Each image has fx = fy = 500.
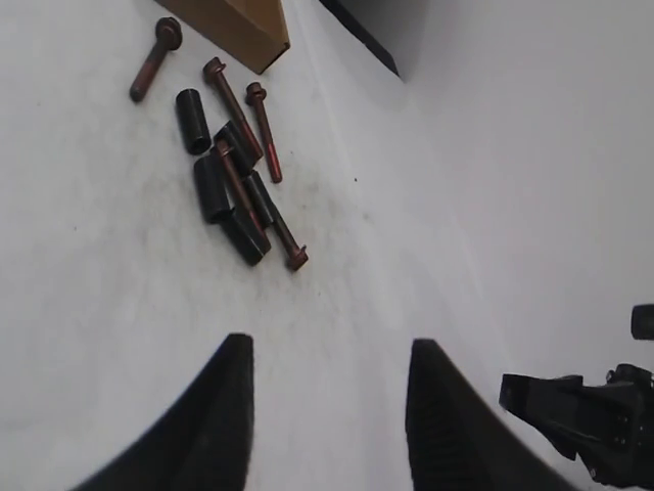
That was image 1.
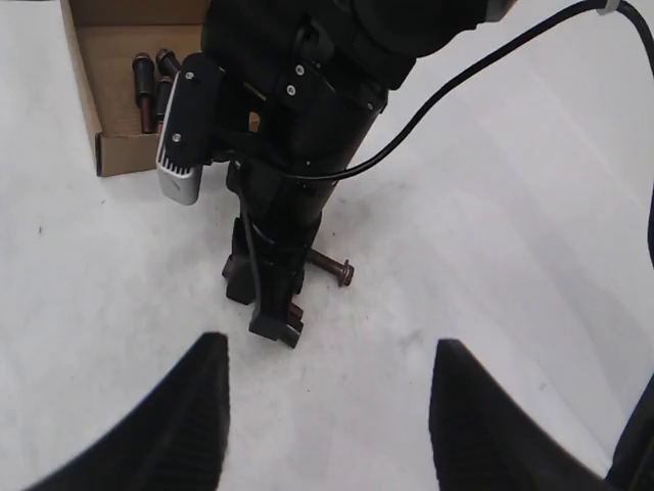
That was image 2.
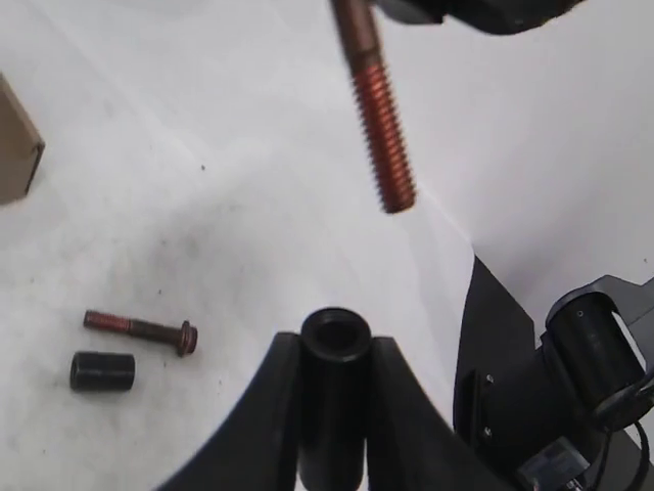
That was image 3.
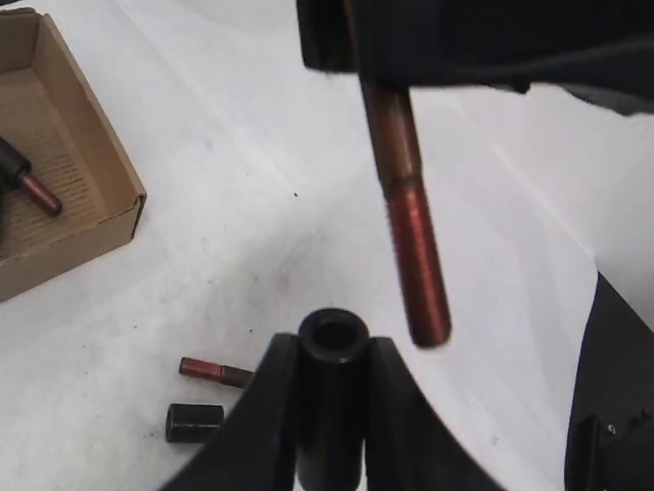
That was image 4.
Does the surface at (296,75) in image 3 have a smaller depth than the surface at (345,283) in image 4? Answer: No.
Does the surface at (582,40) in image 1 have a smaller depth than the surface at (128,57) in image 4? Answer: No.
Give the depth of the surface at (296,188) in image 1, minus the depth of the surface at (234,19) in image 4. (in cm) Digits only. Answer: -11.8
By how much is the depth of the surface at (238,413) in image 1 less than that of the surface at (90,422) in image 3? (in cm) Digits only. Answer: 15.1
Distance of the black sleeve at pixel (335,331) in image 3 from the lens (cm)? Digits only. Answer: 11.3
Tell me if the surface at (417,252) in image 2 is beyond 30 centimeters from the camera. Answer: Yes.
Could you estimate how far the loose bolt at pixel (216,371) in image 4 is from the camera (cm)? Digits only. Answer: 28.8
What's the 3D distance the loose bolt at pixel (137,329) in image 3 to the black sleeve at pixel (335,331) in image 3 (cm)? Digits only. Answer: 20.8
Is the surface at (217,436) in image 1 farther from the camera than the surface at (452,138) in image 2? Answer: No.
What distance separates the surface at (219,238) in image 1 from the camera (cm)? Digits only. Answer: 28.7
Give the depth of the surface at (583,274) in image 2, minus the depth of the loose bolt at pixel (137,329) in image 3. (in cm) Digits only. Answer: 20.0
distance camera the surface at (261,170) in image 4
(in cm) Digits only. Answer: 40.4
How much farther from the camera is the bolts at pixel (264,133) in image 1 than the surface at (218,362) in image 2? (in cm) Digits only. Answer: 26.8
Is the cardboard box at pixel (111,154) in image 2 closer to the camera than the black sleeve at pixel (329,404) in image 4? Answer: No.
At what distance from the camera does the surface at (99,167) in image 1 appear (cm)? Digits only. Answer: 24.0
